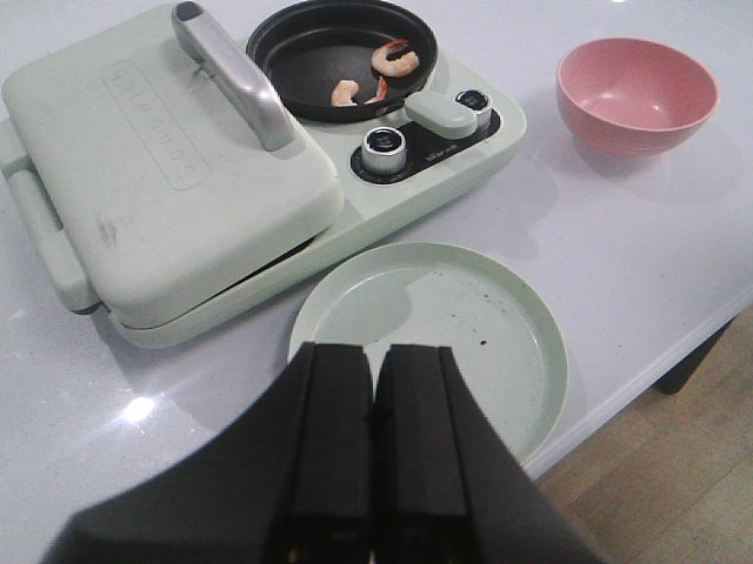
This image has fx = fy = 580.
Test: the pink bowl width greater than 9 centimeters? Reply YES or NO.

YES.

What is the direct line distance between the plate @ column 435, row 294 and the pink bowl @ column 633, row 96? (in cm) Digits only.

29.7

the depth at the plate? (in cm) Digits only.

43.3

